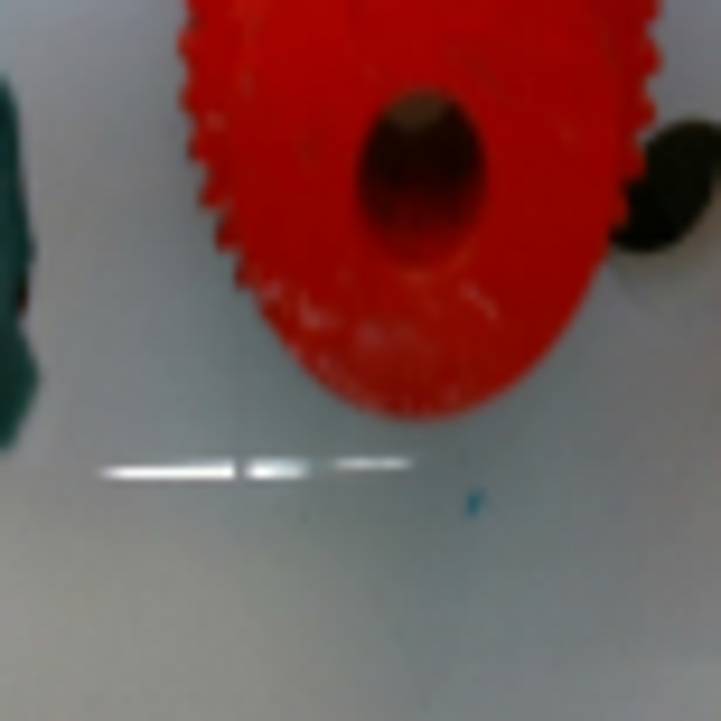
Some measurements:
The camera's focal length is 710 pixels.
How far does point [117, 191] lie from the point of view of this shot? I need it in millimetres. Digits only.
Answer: 289
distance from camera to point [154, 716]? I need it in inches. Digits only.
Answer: 14.3
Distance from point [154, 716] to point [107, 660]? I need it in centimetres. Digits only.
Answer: 4.4
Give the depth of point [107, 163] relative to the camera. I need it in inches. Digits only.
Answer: 11.2
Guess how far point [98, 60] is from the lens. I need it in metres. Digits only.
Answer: 0.271
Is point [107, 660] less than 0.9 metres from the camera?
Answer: yes
